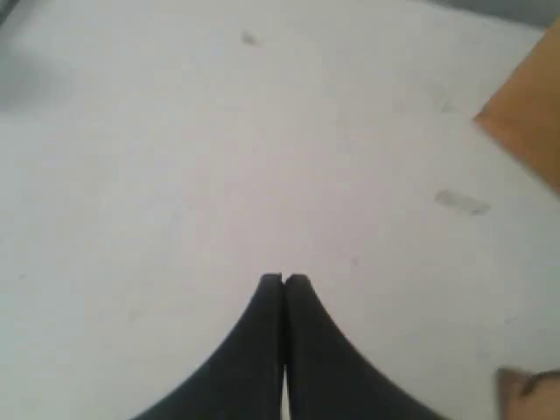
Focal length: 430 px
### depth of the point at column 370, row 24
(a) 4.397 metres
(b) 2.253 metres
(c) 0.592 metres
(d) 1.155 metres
c

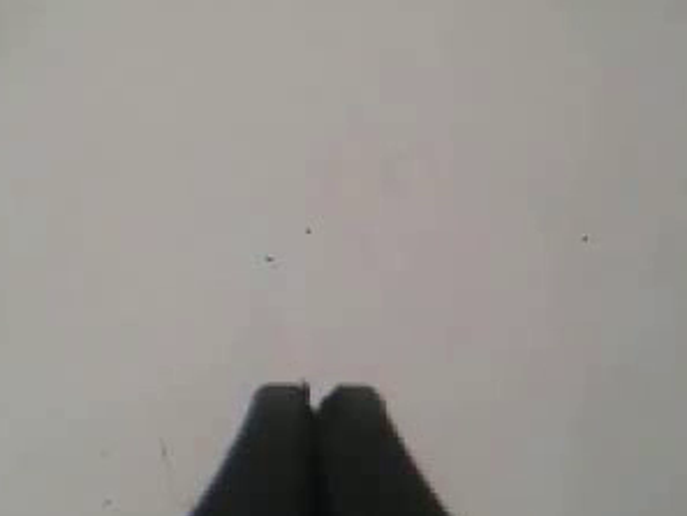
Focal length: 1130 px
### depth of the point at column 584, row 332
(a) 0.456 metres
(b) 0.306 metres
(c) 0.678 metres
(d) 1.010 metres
b

